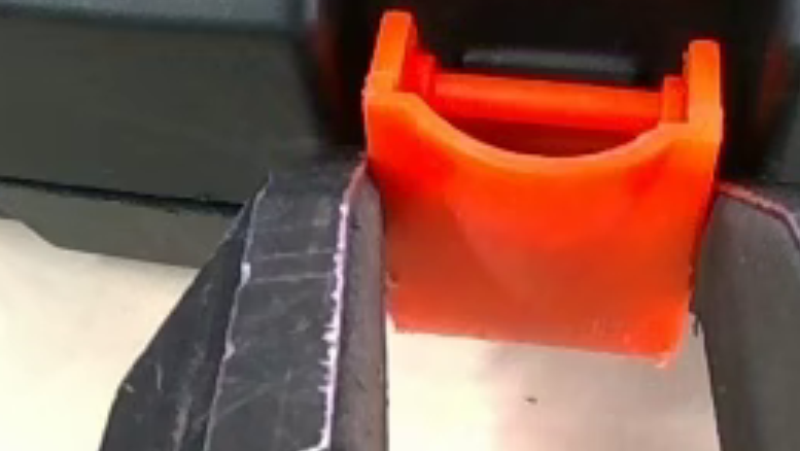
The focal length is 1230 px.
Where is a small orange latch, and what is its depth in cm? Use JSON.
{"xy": [545, 199], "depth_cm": 9.1}
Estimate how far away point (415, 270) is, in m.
0.101
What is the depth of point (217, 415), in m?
0.065
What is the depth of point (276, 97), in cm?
10.1
